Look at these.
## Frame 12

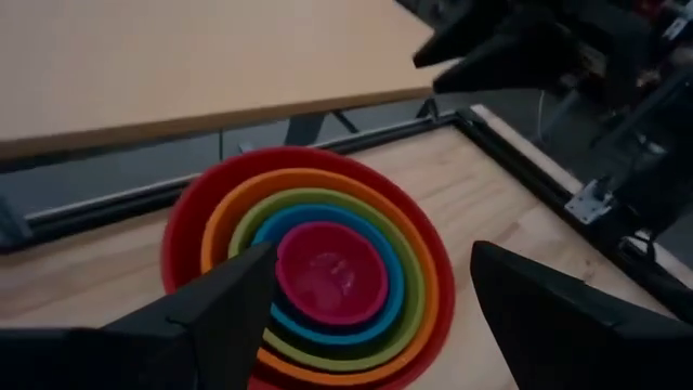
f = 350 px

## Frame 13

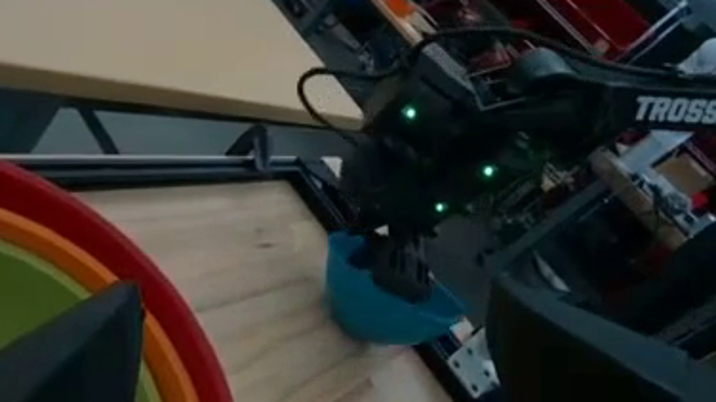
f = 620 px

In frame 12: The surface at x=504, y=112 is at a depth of 288.5 centimetres.
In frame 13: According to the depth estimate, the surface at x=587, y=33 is 357.3 centimetres from the camera.
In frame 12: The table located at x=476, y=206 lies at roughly 61.2 centimetres from the camera.
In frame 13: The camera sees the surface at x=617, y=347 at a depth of 8.4 centimetres.
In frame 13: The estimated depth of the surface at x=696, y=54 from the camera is 237.4 centimetres.
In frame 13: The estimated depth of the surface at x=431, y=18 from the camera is 313.6 centimetres.
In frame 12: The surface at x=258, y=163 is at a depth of 36.5 centimetres.
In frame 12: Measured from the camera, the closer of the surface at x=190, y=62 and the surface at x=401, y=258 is the surface at x=401, y=258.
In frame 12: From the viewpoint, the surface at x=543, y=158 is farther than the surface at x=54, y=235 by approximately 46.5 centimetres.
